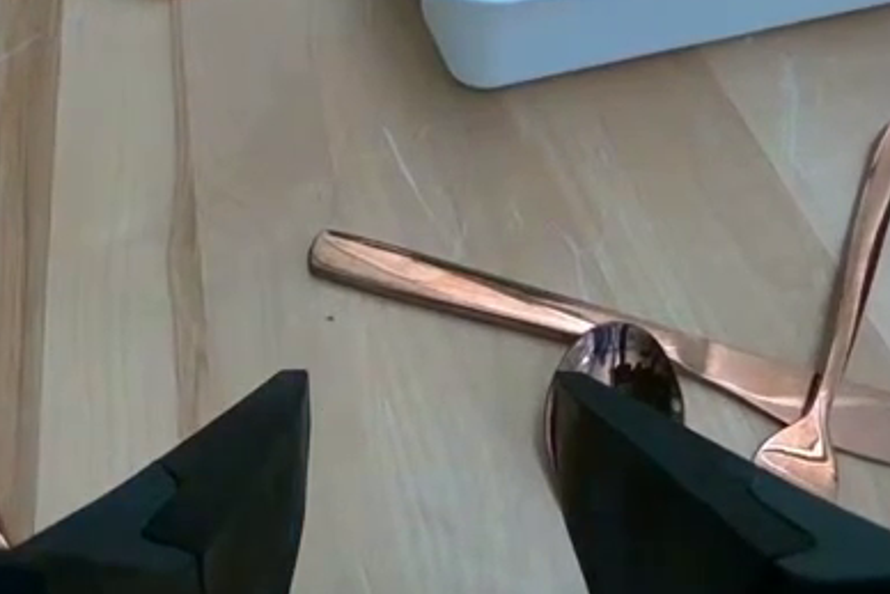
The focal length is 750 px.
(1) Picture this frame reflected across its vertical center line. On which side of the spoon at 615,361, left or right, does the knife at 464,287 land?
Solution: right
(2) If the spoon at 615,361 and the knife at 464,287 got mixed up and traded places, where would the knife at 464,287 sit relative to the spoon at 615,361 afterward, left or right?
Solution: right
